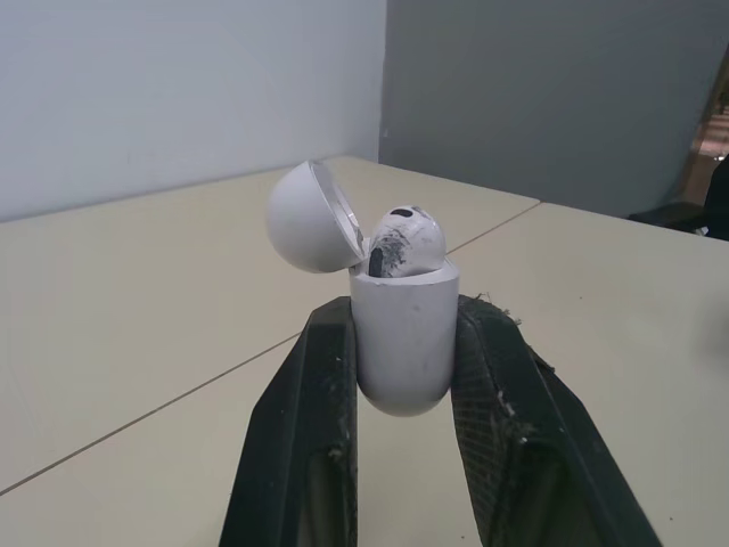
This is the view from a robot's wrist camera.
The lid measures 1.5 cm across.
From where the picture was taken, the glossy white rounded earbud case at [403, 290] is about 7.3 cm away.
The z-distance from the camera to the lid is 7.6 cm.
